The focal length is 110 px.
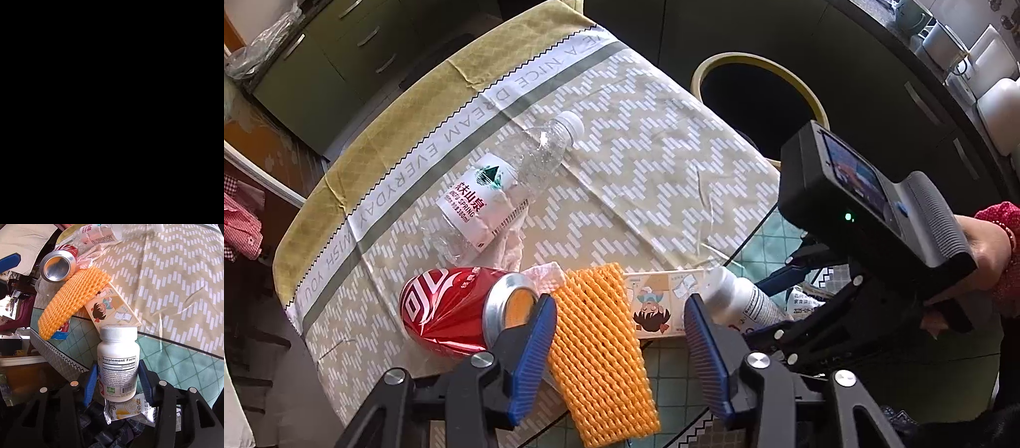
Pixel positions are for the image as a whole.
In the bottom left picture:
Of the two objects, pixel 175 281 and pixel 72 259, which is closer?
pixel 175 281

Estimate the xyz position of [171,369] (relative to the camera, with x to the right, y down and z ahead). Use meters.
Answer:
(0.078, 0.044, 0.118)

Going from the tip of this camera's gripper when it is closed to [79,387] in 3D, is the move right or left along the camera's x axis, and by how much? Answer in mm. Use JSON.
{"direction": "left", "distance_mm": 33}

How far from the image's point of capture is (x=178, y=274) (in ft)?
0.369

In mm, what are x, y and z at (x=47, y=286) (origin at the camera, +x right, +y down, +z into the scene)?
(-235, -178, 301)

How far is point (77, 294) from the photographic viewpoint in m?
0.165

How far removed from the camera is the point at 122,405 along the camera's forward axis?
121mm

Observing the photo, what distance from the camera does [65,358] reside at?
22.2 cm

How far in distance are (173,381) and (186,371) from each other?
23 millimetres

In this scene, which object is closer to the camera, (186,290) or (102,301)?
(186,290)

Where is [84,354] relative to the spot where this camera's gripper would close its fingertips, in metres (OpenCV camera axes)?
(-0.058, -0.005, 0.063)

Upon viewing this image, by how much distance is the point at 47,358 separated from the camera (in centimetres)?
27.3

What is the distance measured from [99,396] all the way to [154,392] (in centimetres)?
13.6

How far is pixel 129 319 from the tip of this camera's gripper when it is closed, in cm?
6.3

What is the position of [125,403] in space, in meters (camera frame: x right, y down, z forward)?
(0.017, 0.090, 0.121)

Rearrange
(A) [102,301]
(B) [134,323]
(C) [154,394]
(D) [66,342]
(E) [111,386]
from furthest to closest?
(D) [66,342] → (A) [102,301] → (B) [134,323] → (E) [111,386] → (C) [154,394]

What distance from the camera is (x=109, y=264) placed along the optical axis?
17.1 cm

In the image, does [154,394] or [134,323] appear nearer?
[154,394]

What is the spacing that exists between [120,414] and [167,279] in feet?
0.661

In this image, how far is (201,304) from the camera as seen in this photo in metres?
0.098

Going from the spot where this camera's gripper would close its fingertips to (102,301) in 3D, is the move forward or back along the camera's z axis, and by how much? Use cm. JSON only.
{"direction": "forward", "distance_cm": 2.6}

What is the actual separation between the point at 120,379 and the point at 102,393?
0.033 meters

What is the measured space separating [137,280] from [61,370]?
0.833 feet

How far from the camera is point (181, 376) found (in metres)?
0.110

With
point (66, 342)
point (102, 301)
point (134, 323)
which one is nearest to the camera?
point (134, 323)

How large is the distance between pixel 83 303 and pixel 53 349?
167mm

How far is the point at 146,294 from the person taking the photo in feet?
0.450
